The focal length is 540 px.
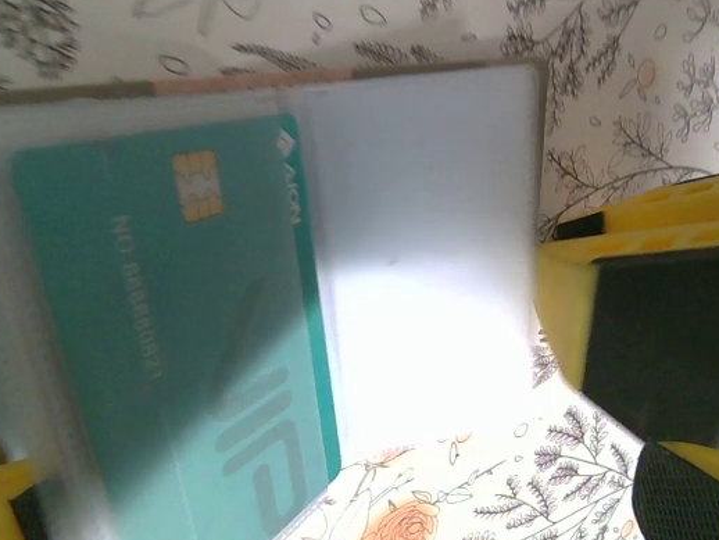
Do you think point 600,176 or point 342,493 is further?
point 600,176

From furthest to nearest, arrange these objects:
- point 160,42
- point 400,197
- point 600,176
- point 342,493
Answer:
point 600,176 > point 342,493 > point 400,197 > point 160,42

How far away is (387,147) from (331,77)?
0.021m

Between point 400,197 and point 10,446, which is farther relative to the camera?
point 400,197

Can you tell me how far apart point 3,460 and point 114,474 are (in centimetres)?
3.1

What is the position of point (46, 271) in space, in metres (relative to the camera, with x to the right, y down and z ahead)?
(-0.041, 0.000, 0.070)

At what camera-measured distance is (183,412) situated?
89mm

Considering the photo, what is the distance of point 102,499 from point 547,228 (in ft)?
0.472

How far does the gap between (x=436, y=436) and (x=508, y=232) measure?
65 millimetres

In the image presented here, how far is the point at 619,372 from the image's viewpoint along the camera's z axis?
12.5 cm

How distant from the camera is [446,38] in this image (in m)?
0.137

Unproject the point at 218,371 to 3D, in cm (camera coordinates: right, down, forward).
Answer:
(-2.5, 1.8, 9.4)

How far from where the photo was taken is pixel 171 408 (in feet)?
0.286

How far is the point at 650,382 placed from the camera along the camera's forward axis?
4.75 inches

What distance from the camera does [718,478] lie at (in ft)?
0.240

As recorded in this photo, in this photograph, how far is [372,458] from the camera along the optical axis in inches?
6.27

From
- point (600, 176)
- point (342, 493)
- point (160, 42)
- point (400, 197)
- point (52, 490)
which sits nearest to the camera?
point (52, 490)

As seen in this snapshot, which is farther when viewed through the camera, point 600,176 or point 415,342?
point 600,176

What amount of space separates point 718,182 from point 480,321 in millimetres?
76

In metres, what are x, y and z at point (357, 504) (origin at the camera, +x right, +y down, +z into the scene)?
(-0.001, 0.070, 0.161)

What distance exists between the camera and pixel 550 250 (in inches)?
5.73

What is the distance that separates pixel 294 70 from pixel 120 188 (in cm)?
5.8

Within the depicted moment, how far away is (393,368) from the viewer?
0.144m
